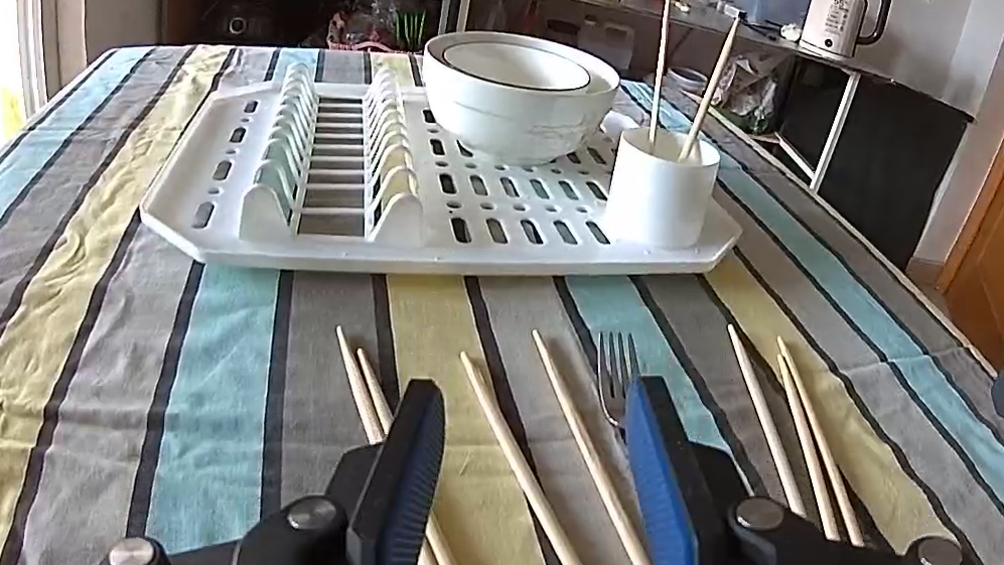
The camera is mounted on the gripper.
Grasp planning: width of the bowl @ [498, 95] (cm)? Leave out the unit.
13.6
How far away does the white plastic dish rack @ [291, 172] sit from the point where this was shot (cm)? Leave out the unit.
38.1
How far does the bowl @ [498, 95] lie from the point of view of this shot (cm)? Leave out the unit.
41.5
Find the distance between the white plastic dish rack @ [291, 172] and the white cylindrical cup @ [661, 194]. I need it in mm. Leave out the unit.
237
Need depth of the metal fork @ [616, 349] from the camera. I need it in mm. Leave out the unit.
319
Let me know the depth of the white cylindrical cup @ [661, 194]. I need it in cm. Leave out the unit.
38.1
